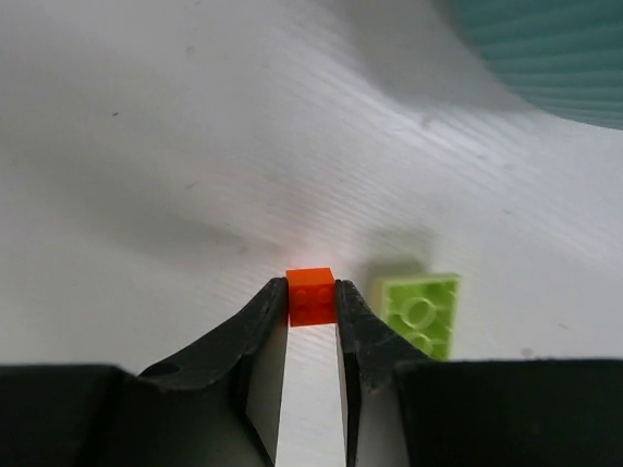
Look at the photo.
Query: Range to point [206, 306] in centimeters?
Result: It's 17.6 centimetres away.
Query: Work out how far point [226, 177] is from the camera's viewpoint. (in centimeters)
Result: 16.1 centimetres or so.
Query: Range to point [530, 9] in centimeters?
Result: 10.1 centimetres, roughly.
Query: Depth reading at point [45, 329] in centimeters?
Result: 16.7 centimetres, roughly.
Query: Now find how far point [183, 173] is from point [124, 342]. (in centimeters)
Result: Just about 7.4 centimetres.
Query: How far does the camera sit from point [183, 173] in centimeters?
Result: 15.8 centimetres from the camera.
